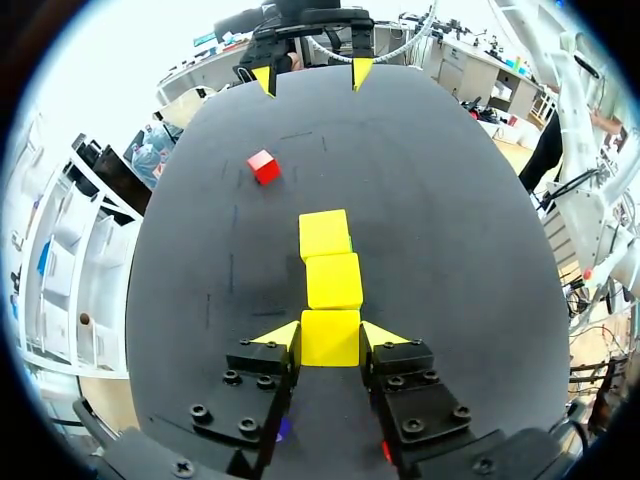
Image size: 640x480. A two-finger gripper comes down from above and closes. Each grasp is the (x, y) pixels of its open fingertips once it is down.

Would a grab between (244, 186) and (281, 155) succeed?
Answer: Yes

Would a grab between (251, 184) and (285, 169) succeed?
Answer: Yes

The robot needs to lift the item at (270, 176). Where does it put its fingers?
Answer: [[248, 181], [280, 162]]

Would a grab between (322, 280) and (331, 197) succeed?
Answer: No

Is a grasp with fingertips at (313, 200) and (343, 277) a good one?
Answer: No

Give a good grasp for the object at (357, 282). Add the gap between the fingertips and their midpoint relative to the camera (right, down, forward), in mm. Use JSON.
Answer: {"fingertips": [[295, 276], [370, 264]], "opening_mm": 55, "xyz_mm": [2, 19, 149]}

